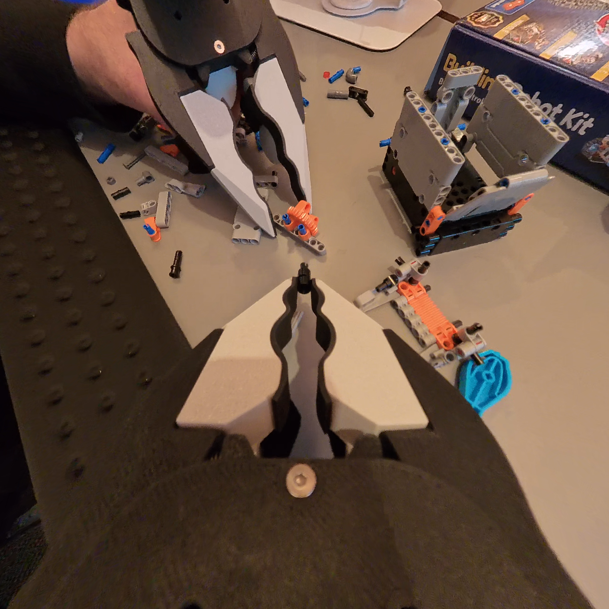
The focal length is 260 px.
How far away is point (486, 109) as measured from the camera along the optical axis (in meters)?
0.189

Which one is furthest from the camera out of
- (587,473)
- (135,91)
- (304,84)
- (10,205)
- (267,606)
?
(304,84)

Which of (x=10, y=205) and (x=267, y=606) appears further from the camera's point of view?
(x=10, y=205)

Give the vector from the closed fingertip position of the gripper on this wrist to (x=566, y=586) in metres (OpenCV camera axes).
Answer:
(0.041, 0.060, -0.112)

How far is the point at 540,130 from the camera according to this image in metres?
0.159

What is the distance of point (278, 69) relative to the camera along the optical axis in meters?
0.171

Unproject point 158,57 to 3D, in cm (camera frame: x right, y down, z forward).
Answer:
(-8.3, -14.0, 14.5)

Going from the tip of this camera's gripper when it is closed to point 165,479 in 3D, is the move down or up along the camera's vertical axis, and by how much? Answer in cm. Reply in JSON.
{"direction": "down", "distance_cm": 4.9}

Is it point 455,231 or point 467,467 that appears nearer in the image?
point 467,467

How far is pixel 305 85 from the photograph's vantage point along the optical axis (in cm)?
30.5

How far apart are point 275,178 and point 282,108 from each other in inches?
2.42

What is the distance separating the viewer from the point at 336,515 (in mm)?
45

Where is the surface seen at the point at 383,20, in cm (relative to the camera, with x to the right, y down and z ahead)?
(11.0, -39.5, 35.5)

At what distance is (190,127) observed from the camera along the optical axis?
6.30 inches

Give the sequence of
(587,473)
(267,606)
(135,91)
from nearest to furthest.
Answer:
1. (267,606)
2. (587,473)
3. (135,91)

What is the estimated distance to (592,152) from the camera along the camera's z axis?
21.5 centimetres

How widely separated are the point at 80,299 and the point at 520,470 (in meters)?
0.295

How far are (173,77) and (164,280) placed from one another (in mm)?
130

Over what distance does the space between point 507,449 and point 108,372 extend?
241 millimetres

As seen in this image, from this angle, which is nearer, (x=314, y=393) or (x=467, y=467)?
(x=467, y=467)

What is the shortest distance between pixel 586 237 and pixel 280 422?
0.285 meters

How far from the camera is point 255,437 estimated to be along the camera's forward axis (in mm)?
71

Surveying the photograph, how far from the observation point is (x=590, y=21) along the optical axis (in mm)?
225

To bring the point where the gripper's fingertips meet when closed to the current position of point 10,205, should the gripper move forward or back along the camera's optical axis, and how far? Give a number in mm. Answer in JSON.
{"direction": "forward", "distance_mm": 58}

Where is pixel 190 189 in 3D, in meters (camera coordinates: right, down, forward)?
(-0.103, -0.104, 0.232)

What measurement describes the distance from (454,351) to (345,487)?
13.9 centimetres

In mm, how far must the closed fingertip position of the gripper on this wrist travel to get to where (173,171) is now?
201
